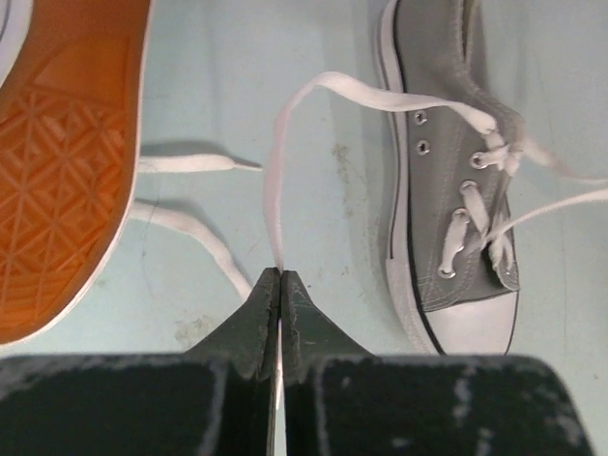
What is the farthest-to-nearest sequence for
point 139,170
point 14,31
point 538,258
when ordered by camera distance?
point 538,258, point 139,170, point 14,31

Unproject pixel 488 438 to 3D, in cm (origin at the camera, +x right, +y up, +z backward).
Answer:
(1.3, -1.5, -3.1)

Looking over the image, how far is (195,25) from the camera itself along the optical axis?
245mm

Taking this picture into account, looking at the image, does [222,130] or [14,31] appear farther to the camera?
[222,130]

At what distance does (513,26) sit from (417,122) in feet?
0.432

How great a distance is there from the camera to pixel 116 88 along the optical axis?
0.205 metres

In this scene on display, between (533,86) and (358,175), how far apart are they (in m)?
0.152

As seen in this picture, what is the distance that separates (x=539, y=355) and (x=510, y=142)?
18.8cm

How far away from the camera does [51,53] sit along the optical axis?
0.174 m

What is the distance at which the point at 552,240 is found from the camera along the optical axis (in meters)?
0.323

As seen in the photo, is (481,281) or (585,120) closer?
(481,281)

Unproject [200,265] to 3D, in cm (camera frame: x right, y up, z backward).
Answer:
(-6.4, -2.3, -25.4)

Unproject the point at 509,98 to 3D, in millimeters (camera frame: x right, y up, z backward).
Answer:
(149, 94, -305)

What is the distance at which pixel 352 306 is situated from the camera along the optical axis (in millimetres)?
283

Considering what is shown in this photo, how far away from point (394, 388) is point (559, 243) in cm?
34.8

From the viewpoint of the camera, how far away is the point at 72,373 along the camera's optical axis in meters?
0.032

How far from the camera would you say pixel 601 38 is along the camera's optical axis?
12.71 inches

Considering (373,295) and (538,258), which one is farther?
(538,258)

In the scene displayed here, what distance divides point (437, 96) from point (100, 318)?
23.4 centimetres

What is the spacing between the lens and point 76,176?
0.645 ft

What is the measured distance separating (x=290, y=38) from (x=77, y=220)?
0.546ft

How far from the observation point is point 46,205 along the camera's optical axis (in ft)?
0.619

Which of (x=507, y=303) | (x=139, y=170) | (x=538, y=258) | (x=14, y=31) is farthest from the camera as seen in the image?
(x=538, y=258)
